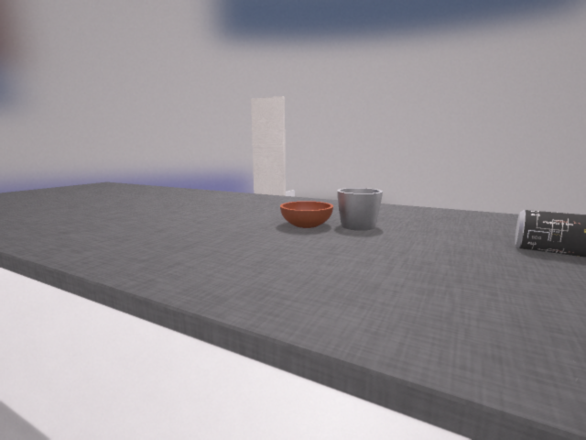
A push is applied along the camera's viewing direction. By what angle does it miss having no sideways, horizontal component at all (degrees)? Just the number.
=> 77
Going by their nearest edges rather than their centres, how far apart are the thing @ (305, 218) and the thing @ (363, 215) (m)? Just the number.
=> 0.009
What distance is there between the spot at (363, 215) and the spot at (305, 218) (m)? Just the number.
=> 0.095
